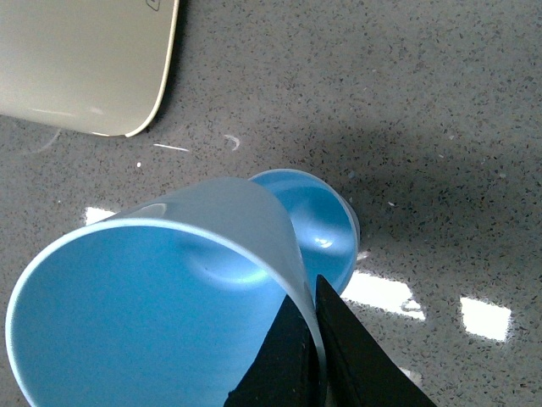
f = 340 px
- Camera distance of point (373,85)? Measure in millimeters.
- 235 millimeters
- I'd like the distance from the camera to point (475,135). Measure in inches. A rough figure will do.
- 8 inches
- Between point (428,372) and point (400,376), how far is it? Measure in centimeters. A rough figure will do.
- 20 centimeters
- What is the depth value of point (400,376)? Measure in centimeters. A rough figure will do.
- 6 centimeters
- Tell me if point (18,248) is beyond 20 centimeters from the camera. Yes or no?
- Yes
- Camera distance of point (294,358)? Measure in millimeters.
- 67 millimeters
